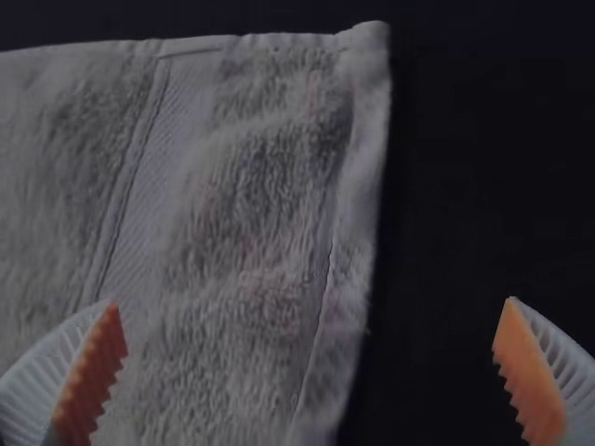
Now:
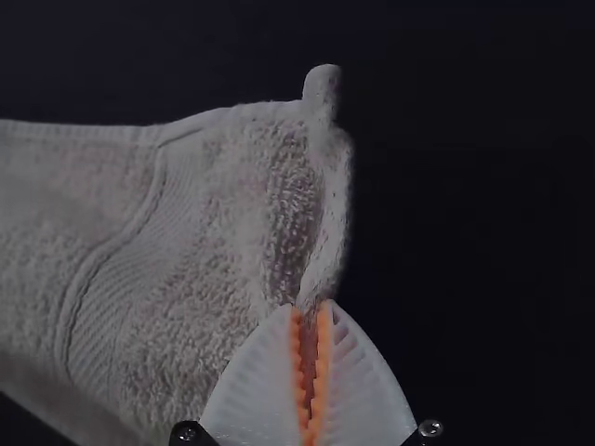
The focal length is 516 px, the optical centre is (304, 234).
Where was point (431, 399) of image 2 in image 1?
out of view
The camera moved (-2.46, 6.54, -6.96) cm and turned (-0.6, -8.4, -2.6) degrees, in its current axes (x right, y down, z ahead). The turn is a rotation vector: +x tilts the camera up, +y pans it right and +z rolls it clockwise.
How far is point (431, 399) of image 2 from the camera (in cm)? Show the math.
In image 1: out of view, so can't triangulate
Depth ≈ 17.7 cm
